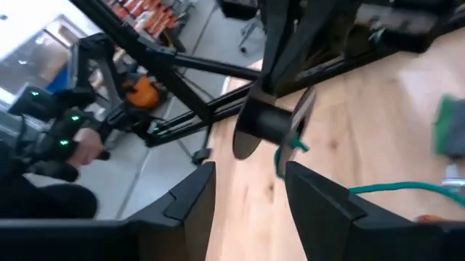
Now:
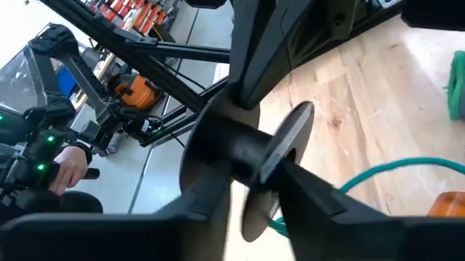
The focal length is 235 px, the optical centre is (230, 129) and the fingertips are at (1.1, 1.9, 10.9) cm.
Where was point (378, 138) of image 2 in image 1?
[371, 162]
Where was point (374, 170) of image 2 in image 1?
[366, 189]
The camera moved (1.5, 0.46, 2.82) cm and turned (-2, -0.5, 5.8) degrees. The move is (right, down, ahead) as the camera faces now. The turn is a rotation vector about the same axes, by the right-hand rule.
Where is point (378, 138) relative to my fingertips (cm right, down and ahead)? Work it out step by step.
In image 1: (371, 162)
Lens distortion: small
Without the rotation = (371, 162) rotated by (2, 0.5, -5.8) degrees = (376, 139)
Shift in x = 376 − 378 = -2 px, too small to triangulate
Depth by eye ≈ 28.1 cm
Right of the camera = (x − centre x) × depth ÷ focal length = (378 − 230) × 28.1 ÷ 235 = 17.7 cm
Down from the camera = (y − centre y) × depth ÷ focal length = (138 − 129) × 28.1 ÷ 235 = 1.1 cm
Offset = (right, down, depth) − fingertips = (17.7, 1.1, 28.1) − (1.1, 1.9, 10.9) = (16.6, -0.8, 17.2) cm
Between the fingers? no
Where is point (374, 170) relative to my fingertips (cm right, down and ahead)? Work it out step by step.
In image 1: (366, 189)
Lens distortion: small
Without the rotation = (366, 189) rotated by (2, 0.5, -5.8) degrees = (373, 167)
Shift in y = 167 − 170 = -3 px, too small to triangulate
Depth by eye ≈ 26.3 cm
Right of the camera = (x − centre x) × depth ÷ focal length = (374 − 230) × 26.3 ÷ 235 = 16.1 cm
Down from the camera = (y − centre y) × depth ÷ focal length = (170 − 129) × 26.3 ÷ 235 = 4.6 cm
Offset = (right, down, depth) − fingertips = (16.1, 4.6, 26.3) − (1.1, 1.9, 10.9) = (15.0, 2.7, 15.4) cm
Between the fingers? no
